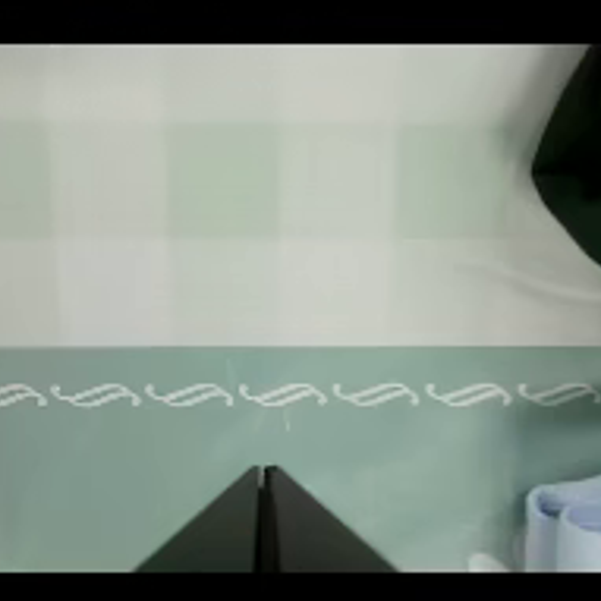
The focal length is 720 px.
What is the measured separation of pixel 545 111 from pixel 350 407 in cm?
12.6

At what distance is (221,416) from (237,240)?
0.228 ft

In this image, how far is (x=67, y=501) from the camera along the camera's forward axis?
281 mm

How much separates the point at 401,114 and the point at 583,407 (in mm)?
133

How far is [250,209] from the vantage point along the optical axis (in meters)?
0.260

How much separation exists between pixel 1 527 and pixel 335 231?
178mm

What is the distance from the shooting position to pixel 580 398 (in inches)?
11.17

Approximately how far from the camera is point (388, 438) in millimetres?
284

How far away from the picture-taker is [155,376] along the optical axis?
10.71 inches

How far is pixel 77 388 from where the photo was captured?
10.67 inches

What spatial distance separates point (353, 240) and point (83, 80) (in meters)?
0.109

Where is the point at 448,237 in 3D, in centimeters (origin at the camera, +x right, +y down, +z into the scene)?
(5.3, -2.3, 26.7)

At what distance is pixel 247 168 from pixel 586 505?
17.7cm

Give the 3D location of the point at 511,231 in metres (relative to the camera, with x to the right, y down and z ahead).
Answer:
(0.076, -0.025, 0.267)

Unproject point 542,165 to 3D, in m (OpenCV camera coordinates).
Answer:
(0.084, -0.047, 0.260)

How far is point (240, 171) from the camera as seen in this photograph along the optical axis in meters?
0.257

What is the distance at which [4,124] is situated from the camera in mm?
247

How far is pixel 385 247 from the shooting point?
0.266m
